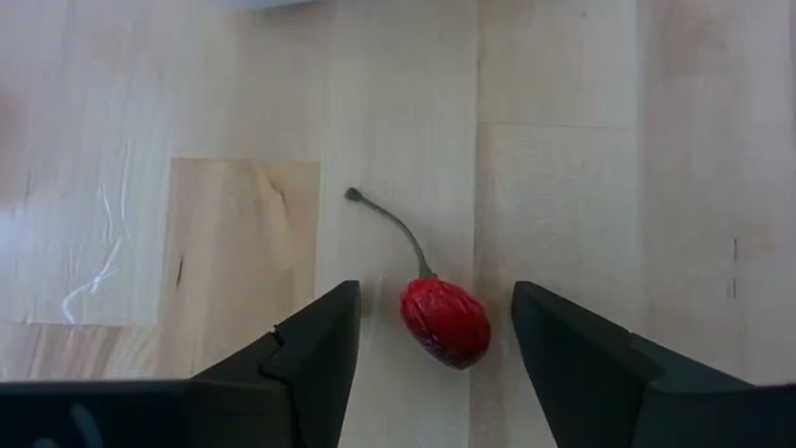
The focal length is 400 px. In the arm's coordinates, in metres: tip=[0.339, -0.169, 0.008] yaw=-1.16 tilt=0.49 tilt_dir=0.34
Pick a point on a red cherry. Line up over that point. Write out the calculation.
Red cherry: pixel (444, 322)
Spot straight below the gripper: (438, 298)
Gap right in the picture: about 0.000 m
Gap up in the picture: about -0.005 m
Picture right, in the arm's axes = (cos(yaw), sin(yaw)) = (cos(-1.16), sin(-1.16)) = (0.399, -0.917)
Picture up, in the arm's axes = (-sin(yaw), cos(yaw)) = (0.917, 0.399)
Move = gap right * picture right + gap up * picture up = 0.000 * (0.399, -0.917) + (-0.005) * (0.917, 0.399) = (-0.005, -0.002) m
New position = tip + move = (0.339, -0.169) + (-0.005, -0.002) = (0.334, -0.171) m
Distance to move = sqrt((-0.005)^2 + (-0.002)^2) = 0.005 m
Lined up already (within 0.02 m)? 0.005 < 0.02, so yes
